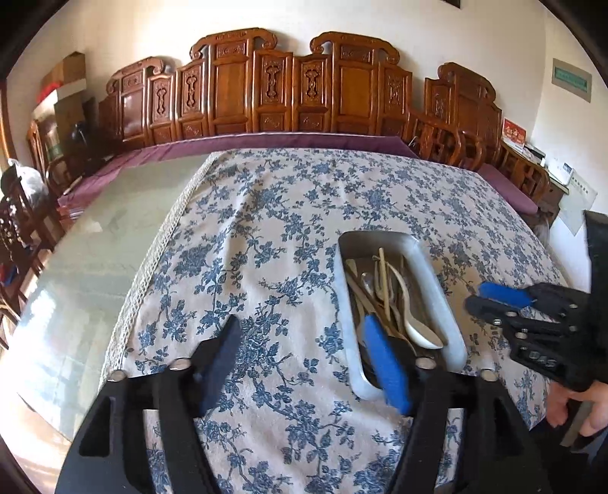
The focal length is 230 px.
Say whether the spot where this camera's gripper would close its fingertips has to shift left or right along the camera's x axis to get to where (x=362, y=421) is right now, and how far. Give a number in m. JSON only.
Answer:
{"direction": "right", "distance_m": 0.061}

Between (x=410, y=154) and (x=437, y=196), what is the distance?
0.656 metres

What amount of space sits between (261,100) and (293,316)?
126.4 cm

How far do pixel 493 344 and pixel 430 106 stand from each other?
1.448 metres

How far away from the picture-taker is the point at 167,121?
3.555 ft

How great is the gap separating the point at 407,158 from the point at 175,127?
130.5cm

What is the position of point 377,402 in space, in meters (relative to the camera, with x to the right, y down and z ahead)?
(0.079, 0.154, 0.207)

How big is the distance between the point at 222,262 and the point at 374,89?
1316 millimetres

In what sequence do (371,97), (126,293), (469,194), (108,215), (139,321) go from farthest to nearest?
1. (371,97)
2. (469,194)
3. (108,215)
4. (126,293)
5. (139,321)

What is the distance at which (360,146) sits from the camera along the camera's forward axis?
1.037 m

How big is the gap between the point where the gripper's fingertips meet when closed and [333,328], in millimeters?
153

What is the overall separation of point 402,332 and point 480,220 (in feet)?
1.397

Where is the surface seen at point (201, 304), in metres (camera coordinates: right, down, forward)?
(-0.134, 0.061, 0.284)

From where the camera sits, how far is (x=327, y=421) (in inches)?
7.62

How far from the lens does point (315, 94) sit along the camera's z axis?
42.08 inches

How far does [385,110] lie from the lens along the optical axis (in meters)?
1.105

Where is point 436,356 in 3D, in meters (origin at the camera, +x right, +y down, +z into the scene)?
(0.163, 0.120, 0.235)

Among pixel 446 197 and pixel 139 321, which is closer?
pixel 139 321

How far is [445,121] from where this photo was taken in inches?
43.44

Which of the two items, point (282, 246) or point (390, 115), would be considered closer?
point (282, 246)

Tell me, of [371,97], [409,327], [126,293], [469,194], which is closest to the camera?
[409,327]

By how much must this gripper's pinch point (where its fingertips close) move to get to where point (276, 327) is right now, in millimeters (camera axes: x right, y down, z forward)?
(-32, 47, 139)

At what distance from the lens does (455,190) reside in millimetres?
560

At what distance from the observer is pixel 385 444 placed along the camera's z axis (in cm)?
17.2

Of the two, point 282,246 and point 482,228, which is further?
point 482,228

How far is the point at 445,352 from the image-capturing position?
0.225 metres

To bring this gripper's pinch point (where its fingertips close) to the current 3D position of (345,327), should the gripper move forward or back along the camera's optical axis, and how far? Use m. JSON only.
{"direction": "forward", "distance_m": 0.118}
